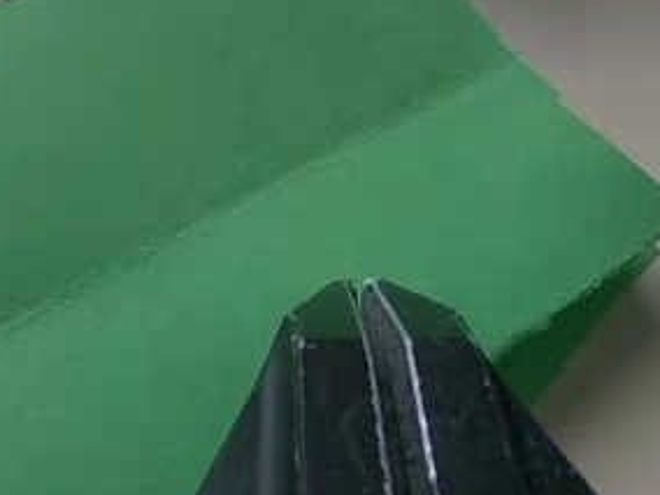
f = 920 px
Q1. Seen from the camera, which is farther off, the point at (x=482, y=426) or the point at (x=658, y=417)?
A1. point at (x=658, y=417)

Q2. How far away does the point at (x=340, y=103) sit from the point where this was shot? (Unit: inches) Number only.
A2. 5.1

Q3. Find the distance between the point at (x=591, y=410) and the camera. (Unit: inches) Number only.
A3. 4.8

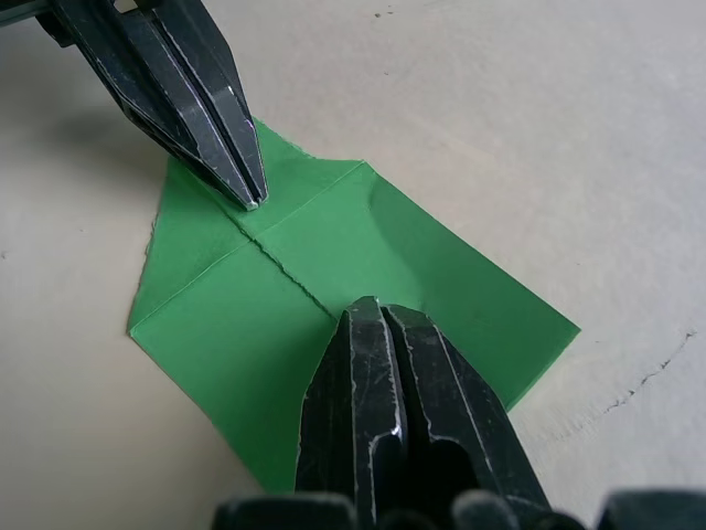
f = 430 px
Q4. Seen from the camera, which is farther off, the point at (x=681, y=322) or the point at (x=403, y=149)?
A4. point at (x=403, y=149)

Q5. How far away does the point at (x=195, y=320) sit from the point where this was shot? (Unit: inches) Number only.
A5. 4.0

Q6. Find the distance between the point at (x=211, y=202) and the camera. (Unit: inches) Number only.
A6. 4.9

